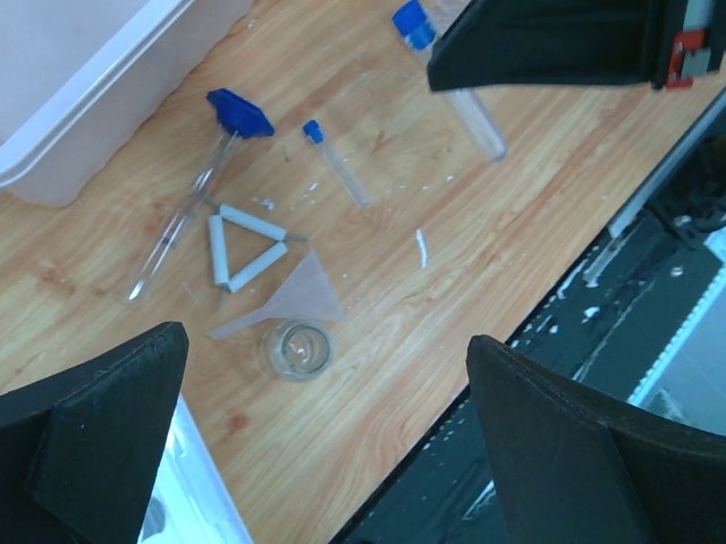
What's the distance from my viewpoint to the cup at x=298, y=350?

~368 millimeters

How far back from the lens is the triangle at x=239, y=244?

~382 millimeters

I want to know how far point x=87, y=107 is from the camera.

~234 millimeters

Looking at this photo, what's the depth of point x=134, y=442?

~108 millimeters

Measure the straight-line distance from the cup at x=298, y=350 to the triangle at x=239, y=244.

~96 millimeters

